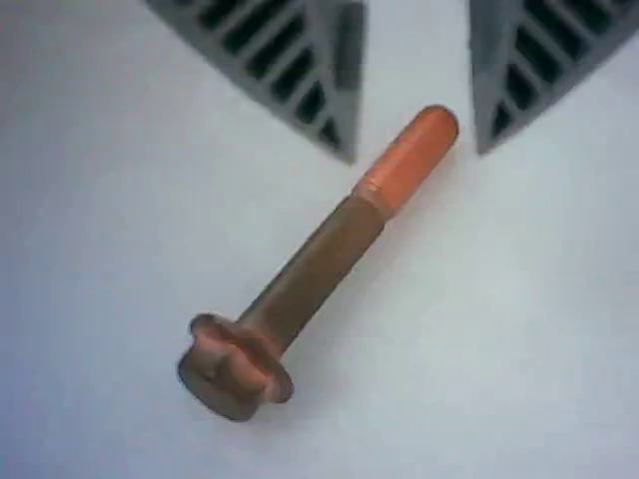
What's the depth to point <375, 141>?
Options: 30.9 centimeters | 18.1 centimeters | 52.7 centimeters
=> 18.1 centimeters
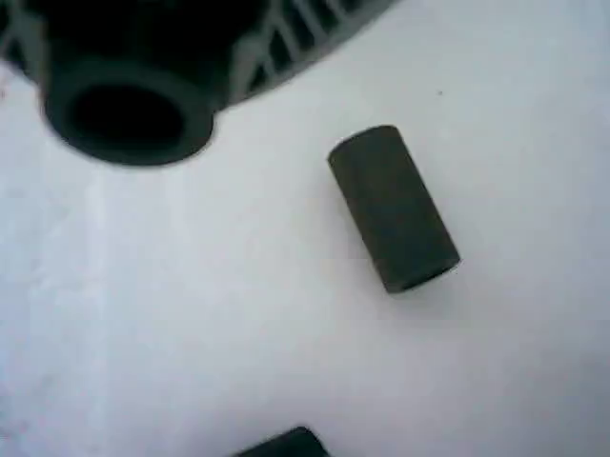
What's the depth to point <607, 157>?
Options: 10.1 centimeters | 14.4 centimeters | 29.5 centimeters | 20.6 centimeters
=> 20.6 centimeters
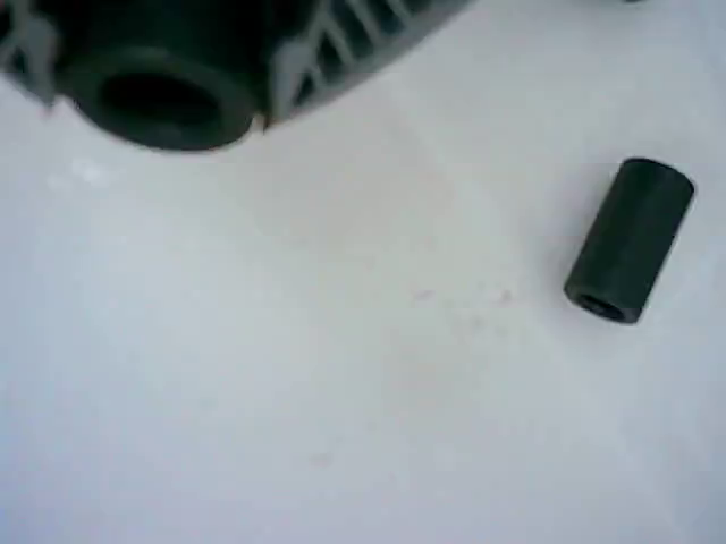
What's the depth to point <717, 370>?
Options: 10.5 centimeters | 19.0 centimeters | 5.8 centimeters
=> 19.0 centimeters
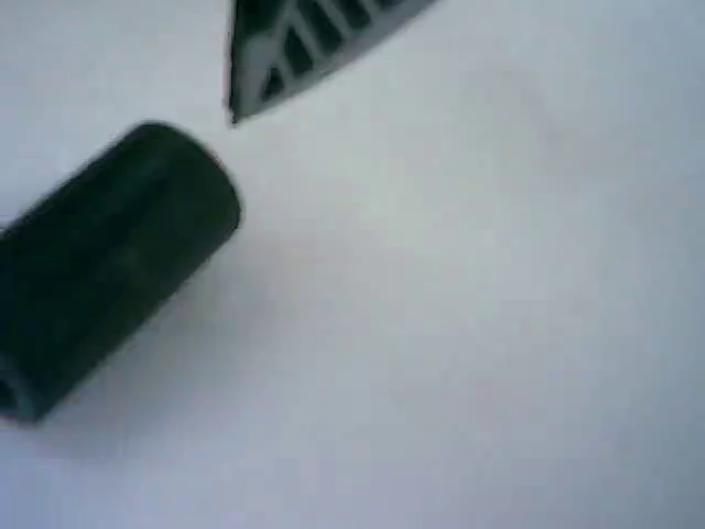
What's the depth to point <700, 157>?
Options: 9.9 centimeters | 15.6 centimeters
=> 15.6 centimeters
